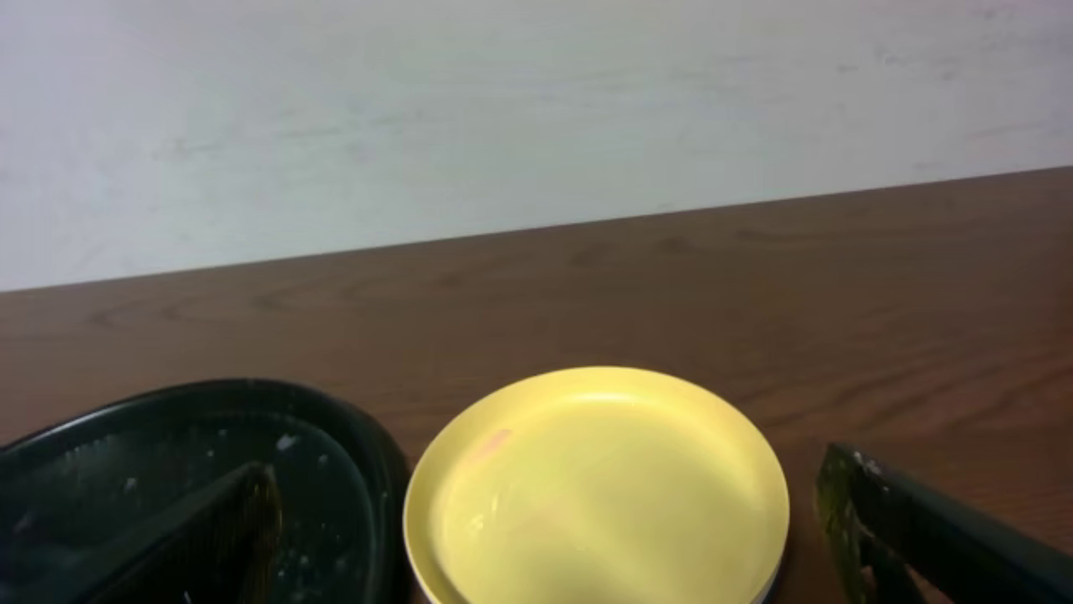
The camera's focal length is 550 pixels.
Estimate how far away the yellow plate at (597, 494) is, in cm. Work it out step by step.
True size ≈ 18.5 cm
Edges: (409, 485), (785, 485)
Size in pixels = 785 - 409 = 376 px
Depth = focal length * true size / size in pixels = 550 * 18.5 / 376 = 27.1 cm
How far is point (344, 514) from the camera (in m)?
0.30
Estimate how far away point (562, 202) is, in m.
0.61
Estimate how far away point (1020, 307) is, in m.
0.38
